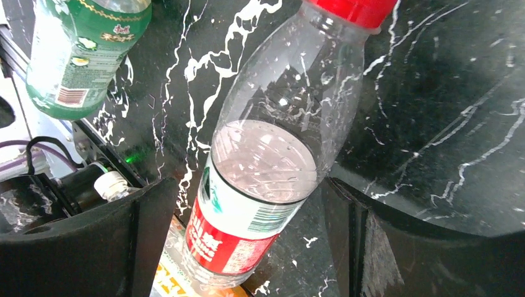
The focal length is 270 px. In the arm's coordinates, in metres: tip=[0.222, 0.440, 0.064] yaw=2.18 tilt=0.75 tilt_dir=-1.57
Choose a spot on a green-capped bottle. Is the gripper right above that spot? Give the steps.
Green-capped bottle: pixel (88, 30)
Going straight down, the gripper lands at: (247, 182)
Gap right in the picture ≈ -0.117 m
Gap up in the picture ≈ 0.074 m
Picture right, in the arm's axes = (cos(yaw), sin(yaw)) = (cos(2.18), sin(2.18)) = (-0.572, 0.820)
Picture up, in the arm's axes = (-sin(yaw), cos(yaw)) = (-0.820, -0.572)
Move = gap right × picture right + gap up × picture up = -0.117 × (-0.572, 0.820) + 0.074 × (-0.820, -0.572) = (0.006, -0.138) m
New position = tip + move = (0.222, 0.440) + (0.006, -0.138) = (0.228, 0.302) m
Length of the move = √(0.006² + (-0.138)²) = 0.138 m
Lined up (within 0.02 m)? 0.138 ≥ 0.02, so no
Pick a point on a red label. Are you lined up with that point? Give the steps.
Red label: pixel (228, 253)
Going straight down, the gripper lands at: (247, 182)
Gap right in the picture ≈ -0.005 m
Gap up in the picture ≈ -0.047 m
Picture right, in the arm's axes = (cos(yaw), sin(yaw)) = (cos(2.18), sin(2.18)) = (-0.572, 0.820)
Picture up, in the arm's axes = (-sin(yaw), cos(yaw)) = (-0.820, -0.572)
Move = gap right × picture right + gap up × picture up = -0.005 × (-0.572, 0.820) + (-0.047) × (-0.820, -0.572) = (0.041, 0.023) m
New position = tip + move = (0.222, 0.440) + (0.041, 0.023) = (0.263, 0.463) m
Length of the move = √(0.041² + 0.023²) = 0.047 m
Lined up (within 0.02 m)? 0.047 ≥ 0.02, so no
